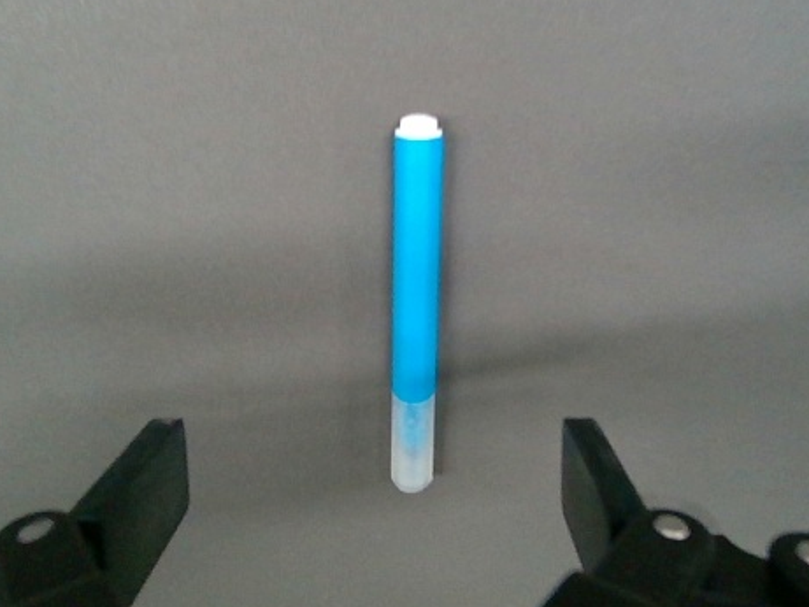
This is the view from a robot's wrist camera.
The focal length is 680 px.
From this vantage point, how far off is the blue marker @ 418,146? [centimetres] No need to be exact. 22 cm
